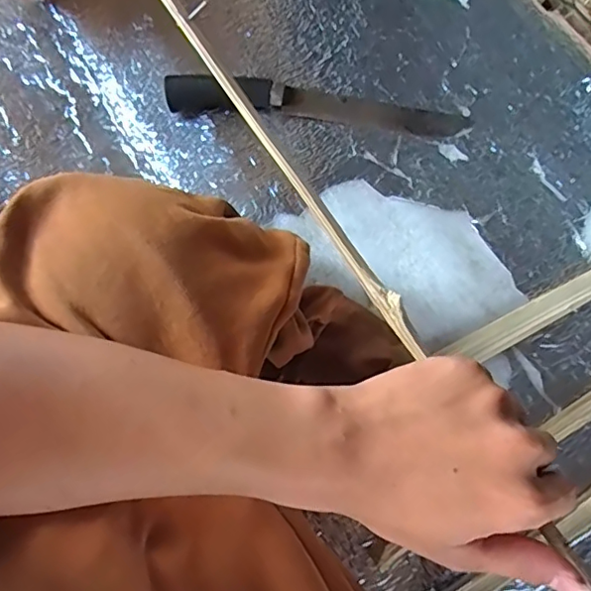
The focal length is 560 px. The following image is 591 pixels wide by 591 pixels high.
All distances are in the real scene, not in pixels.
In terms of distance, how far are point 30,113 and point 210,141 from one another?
0.197m

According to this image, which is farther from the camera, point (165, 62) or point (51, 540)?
point (165, 62)

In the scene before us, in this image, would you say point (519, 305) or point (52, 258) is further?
point (519, 305)

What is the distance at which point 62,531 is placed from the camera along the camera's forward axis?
269 millimetres

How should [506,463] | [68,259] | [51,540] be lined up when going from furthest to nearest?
1. [68,259]
2. [51,540]
3. [506,463]

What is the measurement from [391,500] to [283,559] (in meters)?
0.089

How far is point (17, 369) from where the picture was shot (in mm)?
246

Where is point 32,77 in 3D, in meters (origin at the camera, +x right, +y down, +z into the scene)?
(-0.277, -0.229, 0.585)

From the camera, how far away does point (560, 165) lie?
0.544m

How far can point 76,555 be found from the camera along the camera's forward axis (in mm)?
270

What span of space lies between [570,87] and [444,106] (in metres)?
0.136

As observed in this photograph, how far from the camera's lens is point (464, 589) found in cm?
43.3

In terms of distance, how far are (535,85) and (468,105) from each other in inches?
3.02

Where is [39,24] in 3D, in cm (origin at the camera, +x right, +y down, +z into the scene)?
(-27.7, -29.3, 60.1)

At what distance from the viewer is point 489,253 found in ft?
1.668

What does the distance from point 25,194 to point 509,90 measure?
0.478m

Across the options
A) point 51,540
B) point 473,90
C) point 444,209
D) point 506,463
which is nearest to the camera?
point 506,463

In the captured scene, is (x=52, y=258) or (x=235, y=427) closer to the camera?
(x=235, y=427)

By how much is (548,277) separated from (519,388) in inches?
4.22

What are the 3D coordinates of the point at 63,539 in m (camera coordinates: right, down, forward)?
(-0.112, 0.118, 0.268)

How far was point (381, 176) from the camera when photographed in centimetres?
52.5

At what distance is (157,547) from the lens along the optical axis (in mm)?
297

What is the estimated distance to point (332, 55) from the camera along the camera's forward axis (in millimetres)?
579
